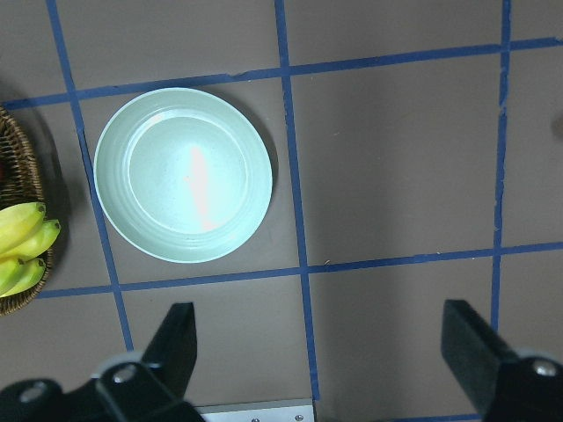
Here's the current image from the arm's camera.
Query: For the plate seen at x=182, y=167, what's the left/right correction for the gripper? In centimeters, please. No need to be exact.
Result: Something like 14 centimeters to the left.
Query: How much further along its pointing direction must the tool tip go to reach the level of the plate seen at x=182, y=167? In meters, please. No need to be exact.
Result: 0.32 meters or so.
